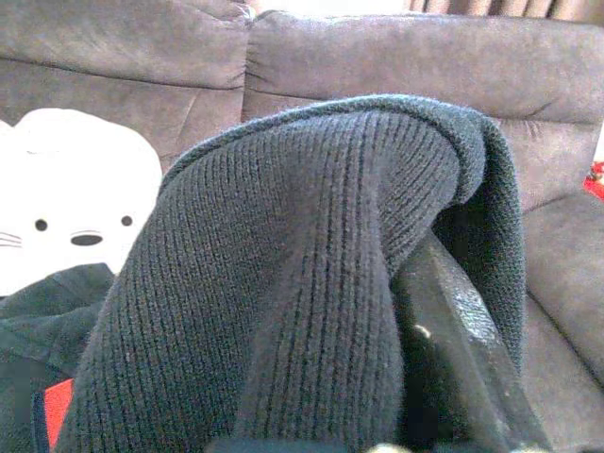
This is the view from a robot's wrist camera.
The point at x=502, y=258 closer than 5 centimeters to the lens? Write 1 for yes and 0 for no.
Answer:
0
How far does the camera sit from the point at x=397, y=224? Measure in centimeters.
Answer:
6.3 centimeters
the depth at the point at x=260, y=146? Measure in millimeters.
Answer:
72 millimeters
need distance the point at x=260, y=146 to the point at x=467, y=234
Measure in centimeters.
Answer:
5.2 centimeters
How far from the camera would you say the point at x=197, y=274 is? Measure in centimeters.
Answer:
6.9 centimeters
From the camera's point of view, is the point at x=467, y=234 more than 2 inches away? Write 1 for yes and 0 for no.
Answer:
1
